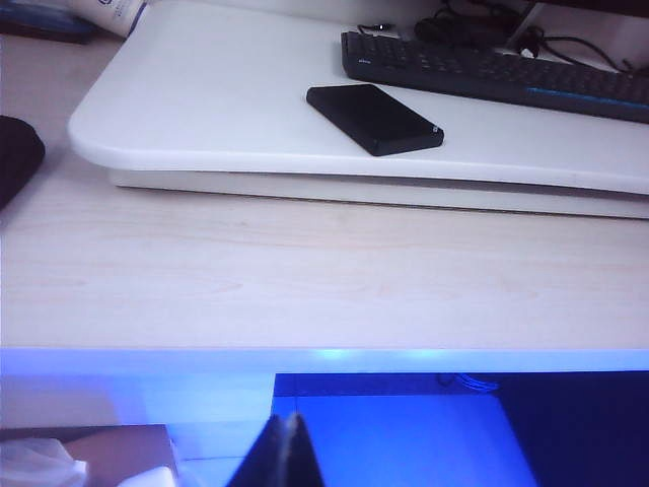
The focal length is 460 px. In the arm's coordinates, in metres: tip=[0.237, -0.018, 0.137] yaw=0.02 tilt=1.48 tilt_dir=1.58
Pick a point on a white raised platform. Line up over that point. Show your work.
White raised platform: pixel (202, 102)
Going straight down, the gripper lands: below the picture
Error right in the picture: about -0.102 m
Error up in the picture: about 0.351 m
Picture right, in the arm's axes = (cos(yaw), sin(yaw)) = (cos(0.02), sin(0.02)) = (1.000, 0.020)
Picture up, in the arm's axes = (-sin(yaw), cos(yaw)) = (-0.020, 1.000)
Move = error right * picture right + error up * picture up = -0.102 * (1.000, 0.020) + 0.351 * (-0.020, 1.000) = (-0.109, 0.349) m
Target = tip + move = (0.237, -0.018) + (-0.109, 0.349) = (0.128, 0.331) m
Distance to move = sqrt((-0.109)^2 + 0.349^2) = 0.366 m
Lined up already (within 0.02 m)? 0.366 >= 0.02, so no
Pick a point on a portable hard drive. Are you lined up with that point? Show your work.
Portable hard drive: pixel (375, 119)
Going straight down, the gripper lands: below the picture
Error right in the picture: about 0.052 m
Error up in the picture: about 0.346 m
Picture right, in the arm's axes = (cos(yaw), sin(yaw)) = (cos(0.02), sin(0.02)) = (1.000, 0.020)
Picture up, in the arm's axes = (-sin(yaw), cos(yaw)) = (-0.020, 1.000)
Move = error right * picture right + error up * picture up = 0.052 * (1.000, 0.020) + 0.346 * (-0.020, 1.000) = (0.045, 0.347) m
Target = tip + move = (0.237, -0.018) + (0.045, 0.347) = (0.282, 0.329) m
Distance to move = sqrt(0.045^2 + 0.347^2) = 0.350 m
Lined up (within 0.02 m)? 0.350 >= 0.02, so no
